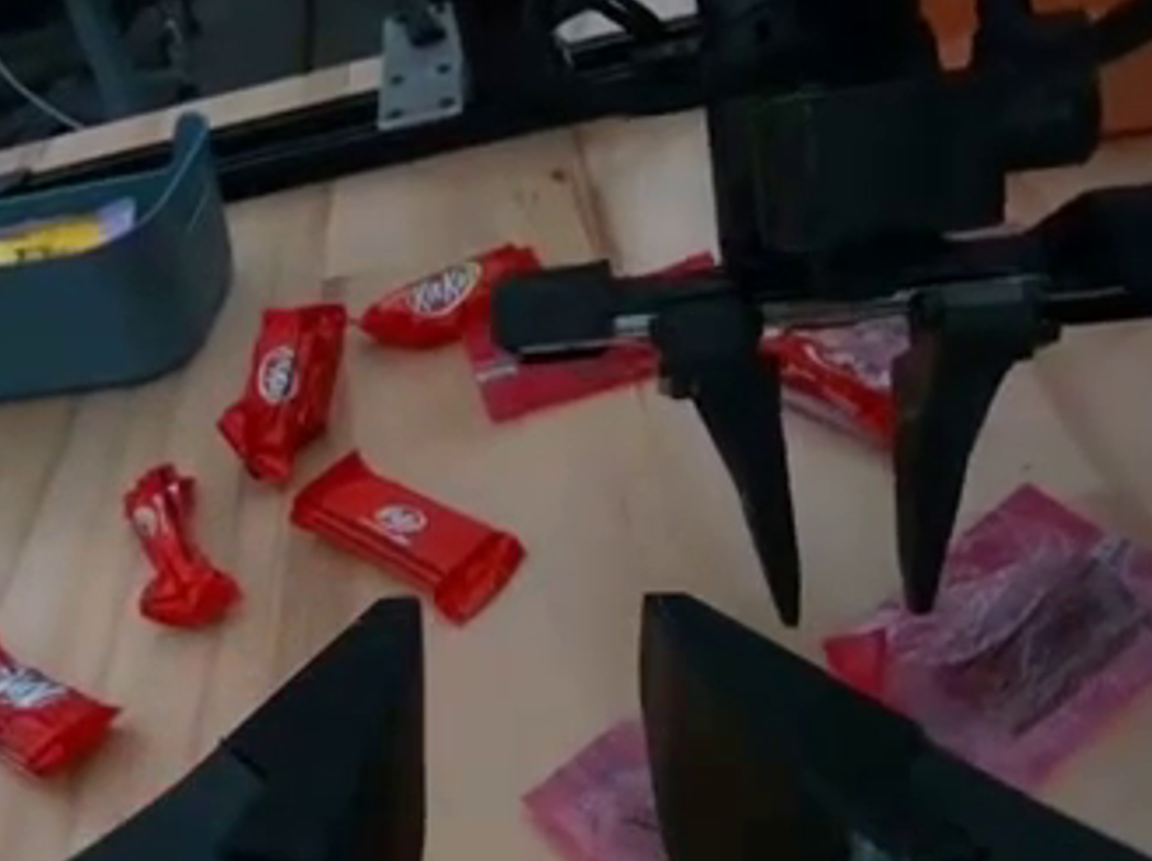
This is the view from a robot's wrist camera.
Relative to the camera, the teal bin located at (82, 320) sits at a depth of 51.0 centimetres.
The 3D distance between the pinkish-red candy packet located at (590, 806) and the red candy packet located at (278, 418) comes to 21.3 centimetres.
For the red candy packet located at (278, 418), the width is 3.5 centimetres.
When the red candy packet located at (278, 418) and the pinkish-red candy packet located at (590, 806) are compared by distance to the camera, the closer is the pinkish-red candy packet.
